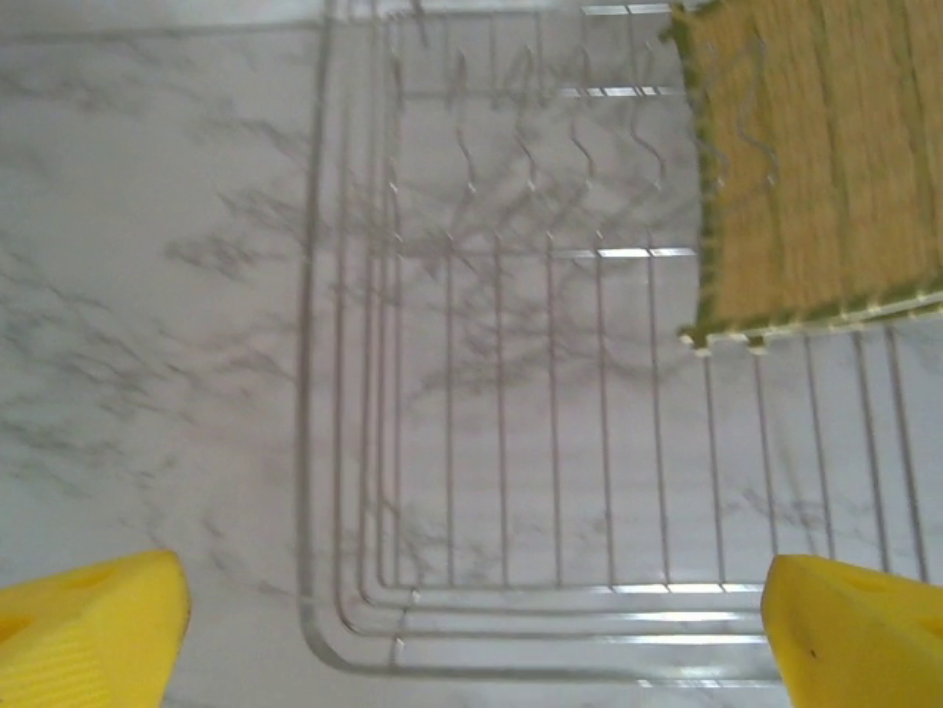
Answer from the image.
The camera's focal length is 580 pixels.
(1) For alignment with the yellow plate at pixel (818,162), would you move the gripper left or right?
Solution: right
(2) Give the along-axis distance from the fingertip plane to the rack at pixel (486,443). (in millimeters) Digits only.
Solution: 235
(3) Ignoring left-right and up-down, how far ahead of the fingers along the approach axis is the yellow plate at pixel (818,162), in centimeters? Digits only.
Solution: 23.2
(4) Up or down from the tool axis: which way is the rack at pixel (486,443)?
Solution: down
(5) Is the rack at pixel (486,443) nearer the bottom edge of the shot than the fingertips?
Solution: no
